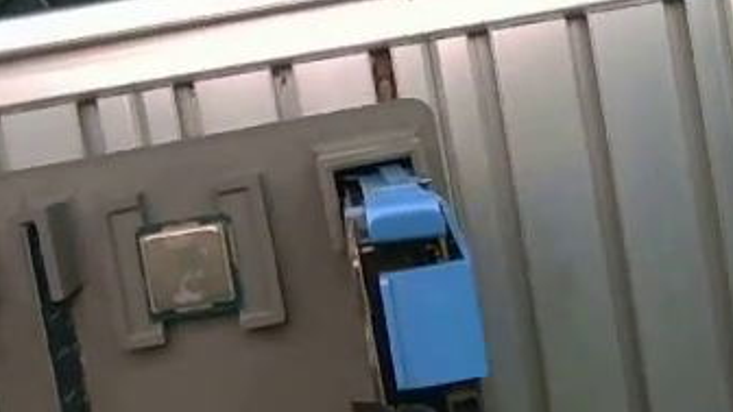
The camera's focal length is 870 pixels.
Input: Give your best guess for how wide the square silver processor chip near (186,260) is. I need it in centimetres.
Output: Approx. 3.3 cm.
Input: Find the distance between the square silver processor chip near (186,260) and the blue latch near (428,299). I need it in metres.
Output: Approx. 0.160 m.
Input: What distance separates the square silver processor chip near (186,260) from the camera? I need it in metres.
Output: Approx. 0.327 m.
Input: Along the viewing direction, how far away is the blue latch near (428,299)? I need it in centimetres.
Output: Approx. 18.8 cm.
